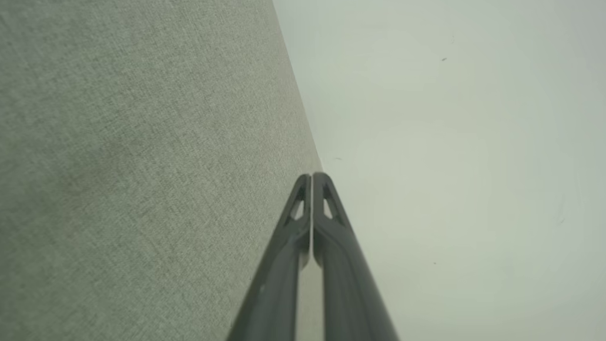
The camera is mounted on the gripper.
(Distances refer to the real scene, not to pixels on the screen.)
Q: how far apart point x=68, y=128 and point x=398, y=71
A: 44.1 cm.
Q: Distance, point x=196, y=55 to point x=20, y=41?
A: 11.9 cm.
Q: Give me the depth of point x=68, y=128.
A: 13.2 cm.
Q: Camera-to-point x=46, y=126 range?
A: 12.4 cm.
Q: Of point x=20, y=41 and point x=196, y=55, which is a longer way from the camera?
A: Point x=196, y=55.
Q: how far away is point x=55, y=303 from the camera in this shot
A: 11.9 cm.
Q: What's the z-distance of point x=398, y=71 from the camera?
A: 45.7 cm.
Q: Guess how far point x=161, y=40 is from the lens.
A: 19.4 cm.
